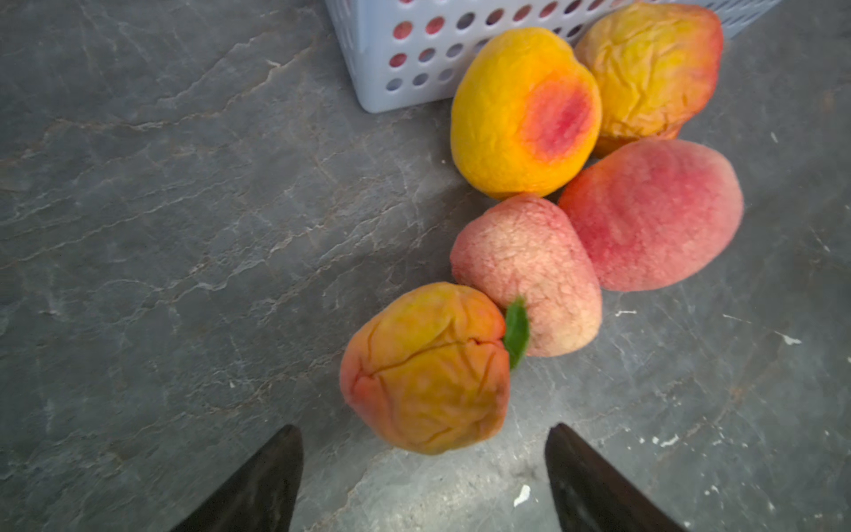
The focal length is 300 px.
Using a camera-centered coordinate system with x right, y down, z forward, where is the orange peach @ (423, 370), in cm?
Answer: [0.0, 3.4, 10.5]
